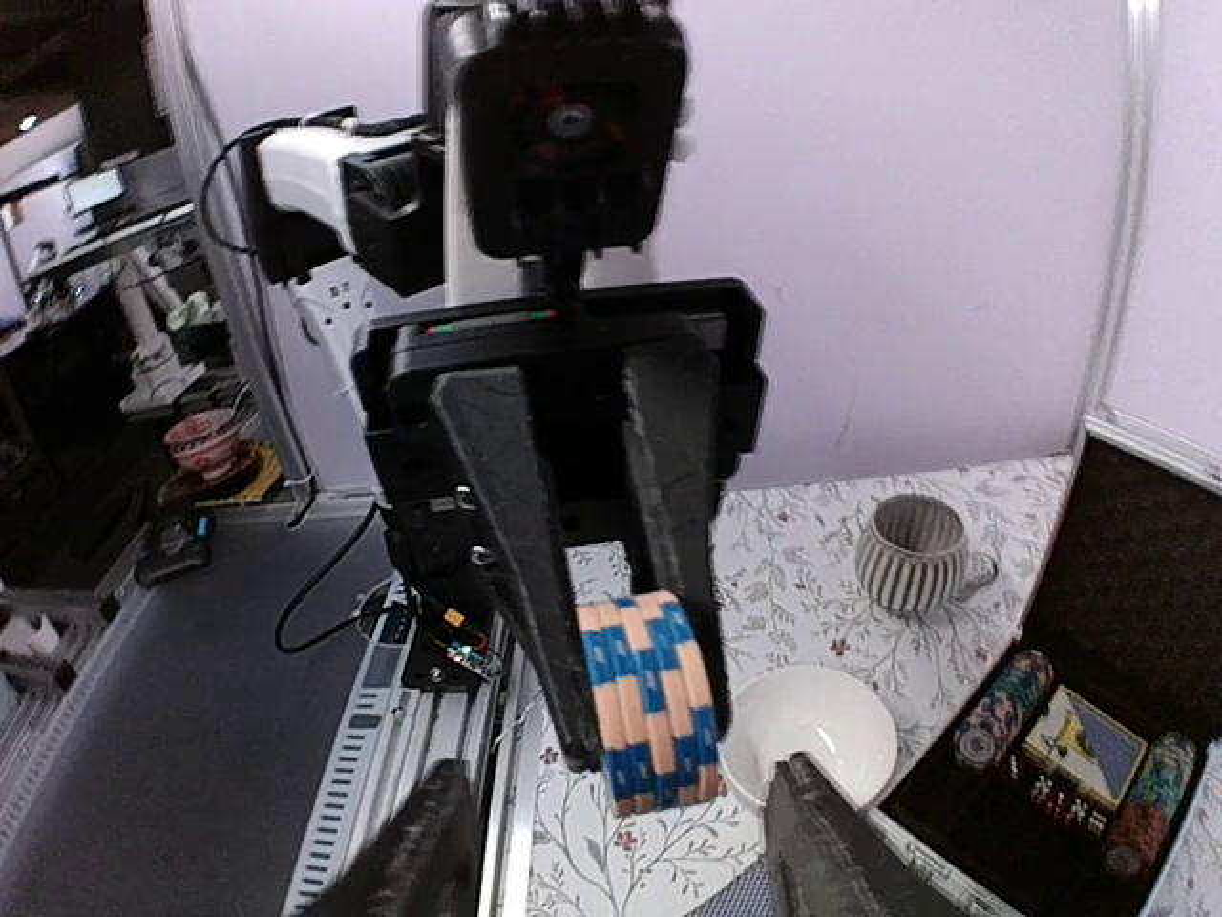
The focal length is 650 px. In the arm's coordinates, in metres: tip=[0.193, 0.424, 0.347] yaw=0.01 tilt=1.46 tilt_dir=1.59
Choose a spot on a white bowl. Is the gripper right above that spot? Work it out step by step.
White bowl: pixel (816, 711)
Where the gripper would land: (622, 788)
Offset right in the image ≈ 0.116 m
Offset up in the image ≈ 0.212 m
Image right, in the arm's axes = (cos(yaw), sin(yaw)) = (cos(0.01), sin(0.01)) = (1.000, 0.010)
Image up, in the arm's axes = (-sin(yaw), cos(yaw)) = (-0.010, 1.000)
Move = offset right × image right + offset up × image up = 0.116 × (1.000, 0.010) + 0.212 × (-0.010, 1.000) = (0.114, 0.213) m
Target = tip + move = (0.193, 0.424) + (0.114, 0.213) = (0.307, 0.637) m
Length of the move = √(0.114² + 0.213²) = 0.242 m
Lined up (within 0.02 m)? 0.242 ≥ 0.02, so no
